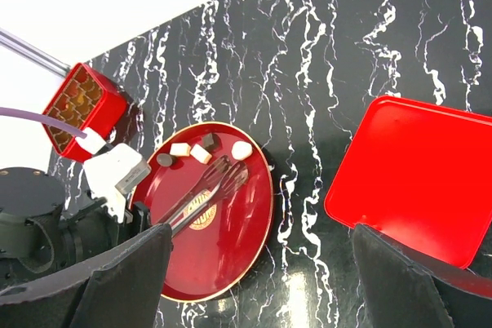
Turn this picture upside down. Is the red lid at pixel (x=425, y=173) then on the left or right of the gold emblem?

left

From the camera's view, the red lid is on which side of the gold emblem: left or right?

right

